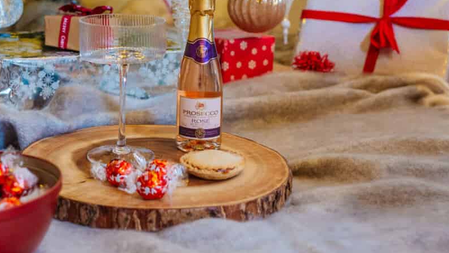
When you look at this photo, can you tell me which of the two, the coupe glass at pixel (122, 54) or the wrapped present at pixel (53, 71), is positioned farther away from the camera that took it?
wrapped present
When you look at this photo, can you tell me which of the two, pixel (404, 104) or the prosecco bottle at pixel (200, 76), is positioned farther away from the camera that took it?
pixel (404, 104)
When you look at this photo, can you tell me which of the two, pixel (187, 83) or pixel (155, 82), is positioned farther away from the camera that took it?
pixel (155, 82)
